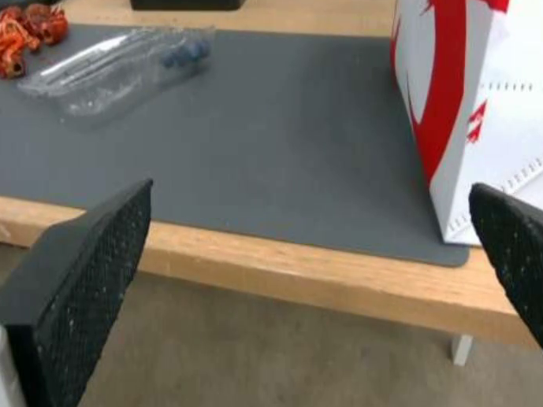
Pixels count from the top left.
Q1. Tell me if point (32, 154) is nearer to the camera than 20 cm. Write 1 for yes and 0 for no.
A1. 0

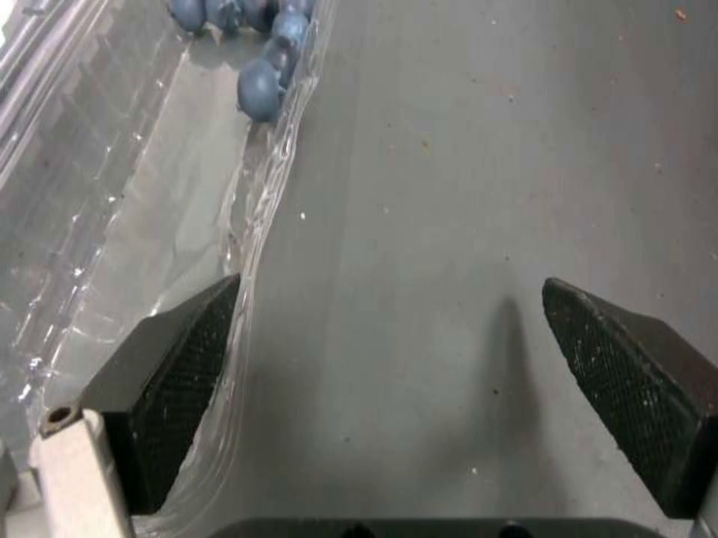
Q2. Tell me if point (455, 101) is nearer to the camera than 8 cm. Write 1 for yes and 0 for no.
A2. 0

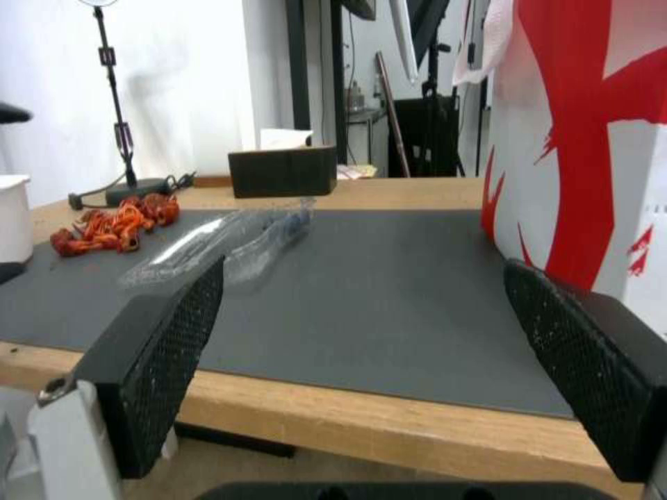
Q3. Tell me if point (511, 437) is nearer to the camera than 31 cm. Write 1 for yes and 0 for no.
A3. 1

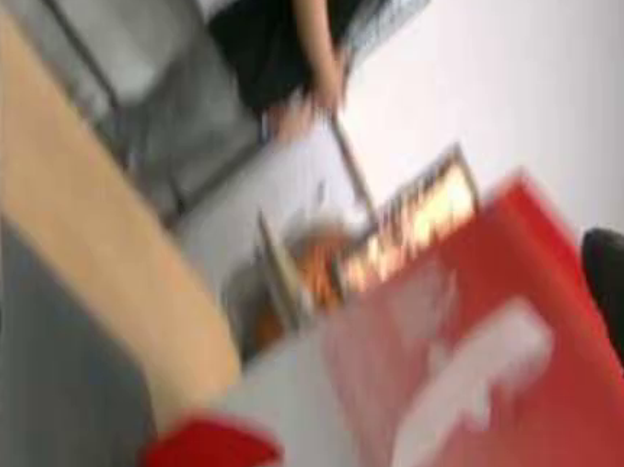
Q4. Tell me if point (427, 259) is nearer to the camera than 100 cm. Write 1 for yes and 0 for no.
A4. 1

